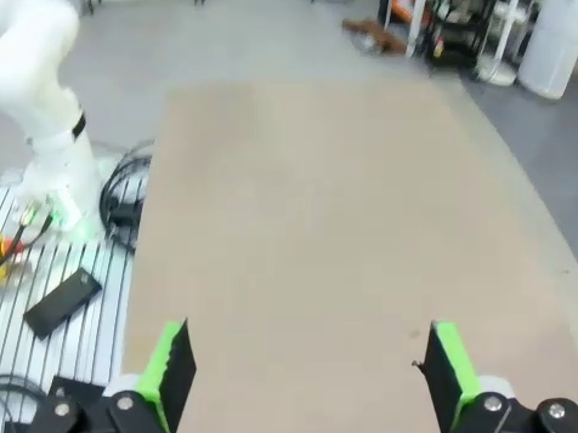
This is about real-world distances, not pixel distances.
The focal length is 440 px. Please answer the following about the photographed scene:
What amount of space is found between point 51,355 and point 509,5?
3.171m

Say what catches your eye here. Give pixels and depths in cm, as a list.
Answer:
- metal grille (6, 331): 62.1 cm

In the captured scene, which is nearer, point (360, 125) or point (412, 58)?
point (360, 125)

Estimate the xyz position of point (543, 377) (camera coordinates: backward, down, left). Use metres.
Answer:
(-0.464, 0.209, -0.327)

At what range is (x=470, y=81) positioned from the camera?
2774mm

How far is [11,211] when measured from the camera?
77.0 cm

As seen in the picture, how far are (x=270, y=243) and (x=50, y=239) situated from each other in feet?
1.511

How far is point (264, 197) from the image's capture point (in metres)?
0.659

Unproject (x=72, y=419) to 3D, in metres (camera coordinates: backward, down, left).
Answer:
(-0.084, 0.047, 0.050)

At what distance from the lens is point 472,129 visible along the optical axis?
2.367m

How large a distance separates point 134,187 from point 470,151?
66.1 cm

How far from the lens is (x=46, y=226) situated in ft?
2.362

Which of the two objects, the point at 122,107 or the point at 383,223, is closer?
the point at 383,223

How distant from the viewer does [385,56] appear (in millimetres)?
2930

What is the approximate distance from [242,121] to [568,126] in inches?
106.21

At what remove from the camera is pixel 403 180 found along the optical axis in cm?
70.2

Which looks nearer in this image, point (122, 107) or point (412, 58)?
point (122, 107)

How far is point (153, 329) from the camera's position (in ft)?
1.638
